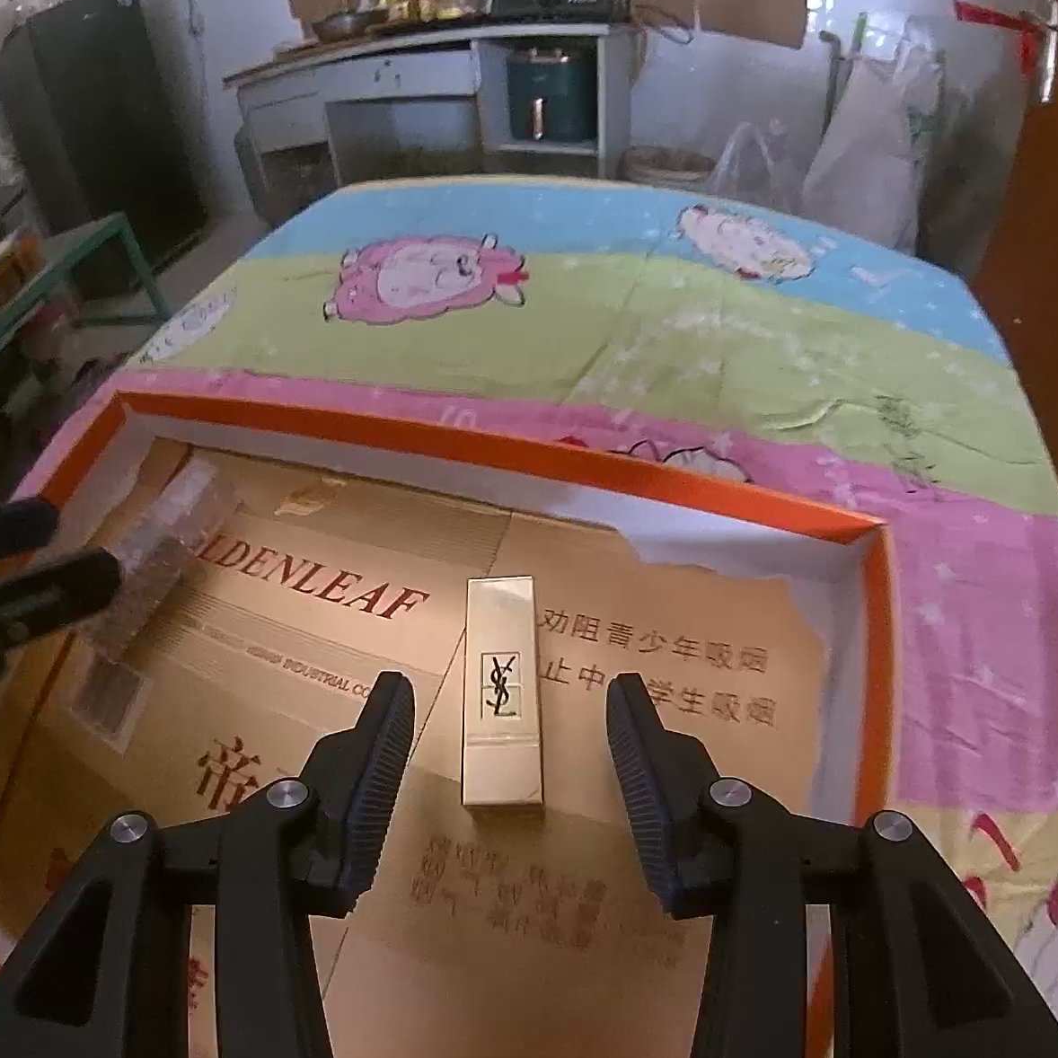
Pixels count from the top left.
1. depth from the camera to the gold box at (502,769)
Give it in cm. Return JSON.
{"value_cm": 12}
